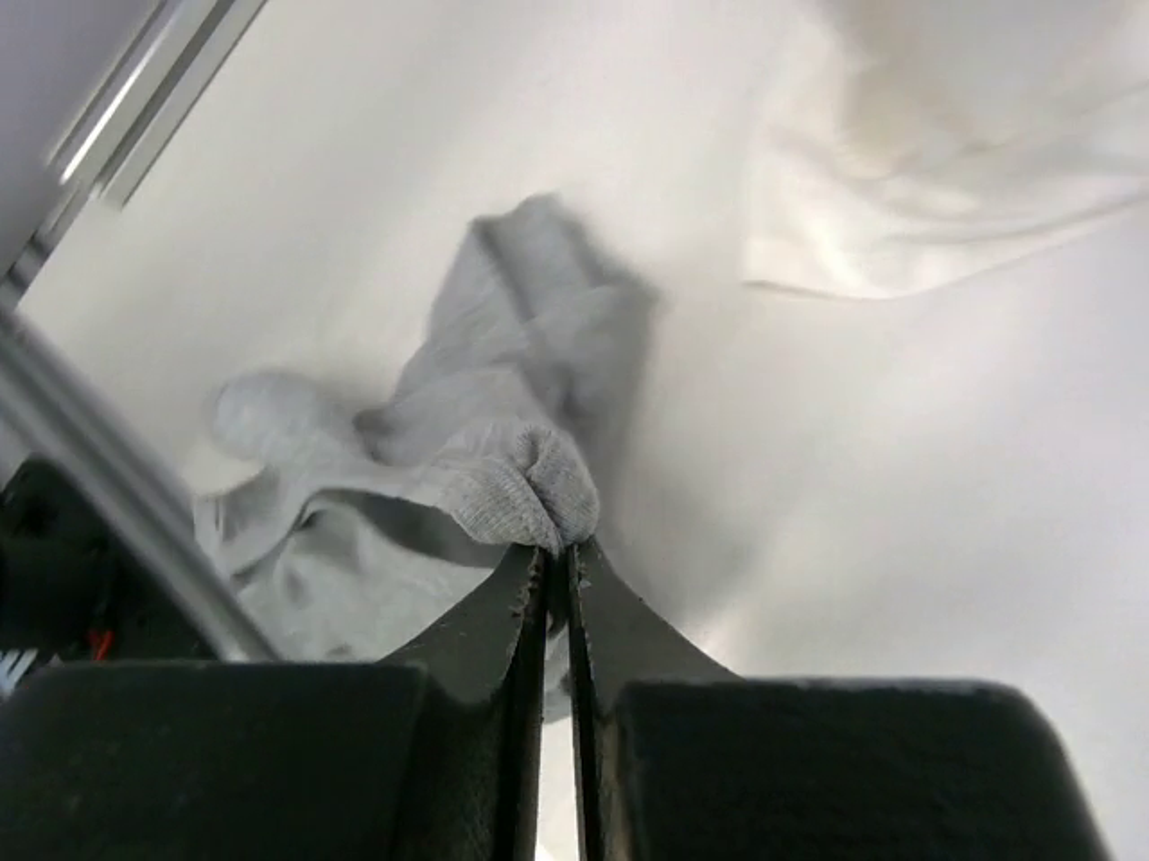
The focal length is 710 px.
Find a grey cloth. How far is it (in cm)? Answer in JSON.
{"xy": [499, 372], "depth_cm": 31.5}
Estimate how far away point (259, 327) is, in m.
0.410
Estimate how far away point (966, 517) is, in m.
0.272
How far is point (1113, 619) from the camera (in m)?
0.250
